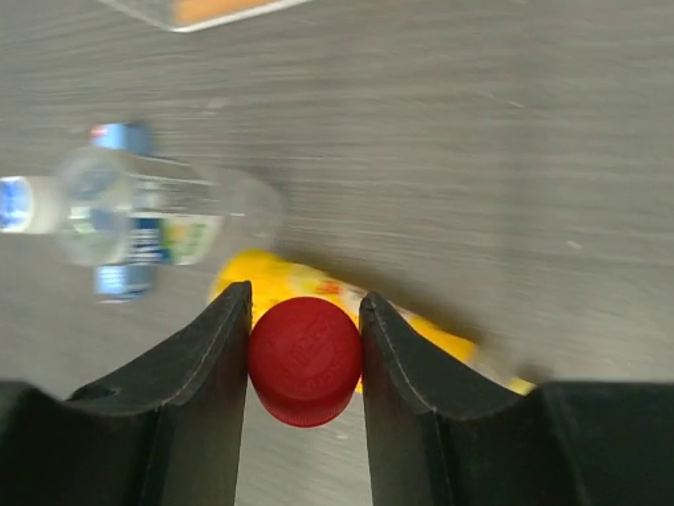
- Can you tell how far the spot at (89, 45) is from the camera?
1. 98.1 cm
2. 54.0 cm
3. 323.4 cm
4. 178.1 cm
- 2.
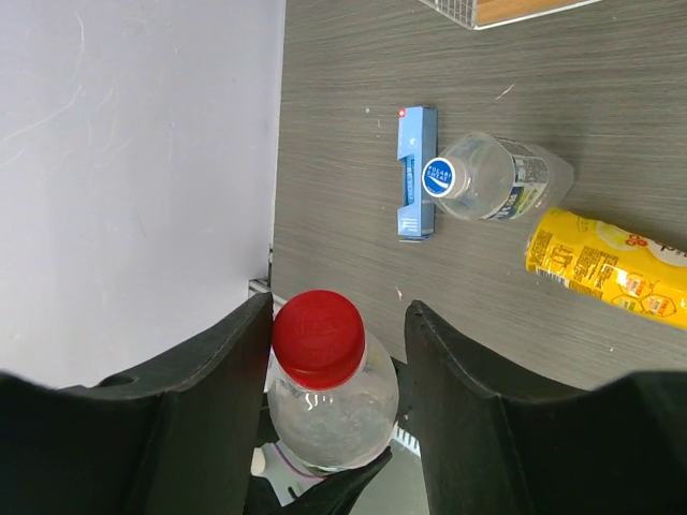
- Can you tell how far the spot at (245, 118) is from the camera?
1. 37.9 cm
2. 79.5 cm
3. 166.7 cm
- 2.
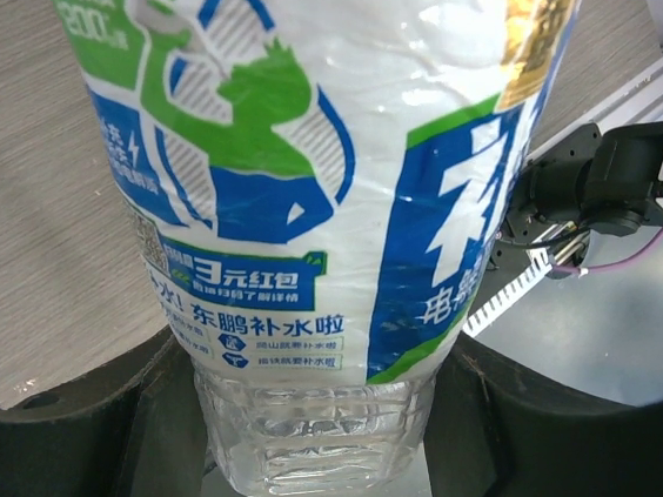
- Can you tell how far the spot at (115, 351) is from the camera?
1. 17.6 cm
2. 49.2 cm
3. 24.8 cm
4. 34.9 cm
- 4.
